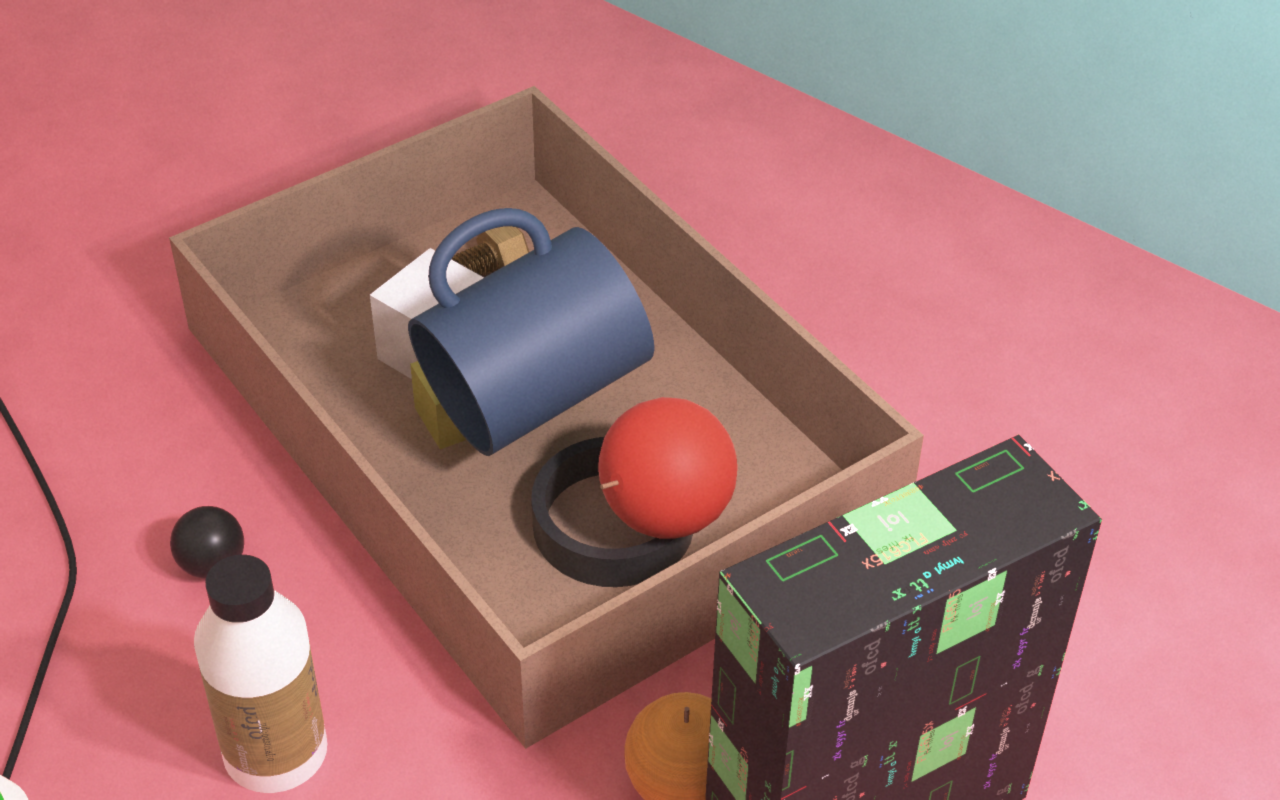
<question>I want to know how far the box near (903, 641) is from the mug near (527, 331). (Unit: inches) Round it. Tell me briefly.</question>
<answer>The mug near (527, 331) lies at a distance from the box near (903, 641) of about 13 inches.</answer>
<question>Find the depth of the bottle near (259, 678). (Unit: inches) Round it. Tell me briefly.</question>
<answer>The bottle near (259, 678) has a depth from the camera of 36 inches.</answer>
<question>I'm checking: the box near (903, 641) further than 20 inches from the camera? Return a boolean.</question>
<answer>true</answer>
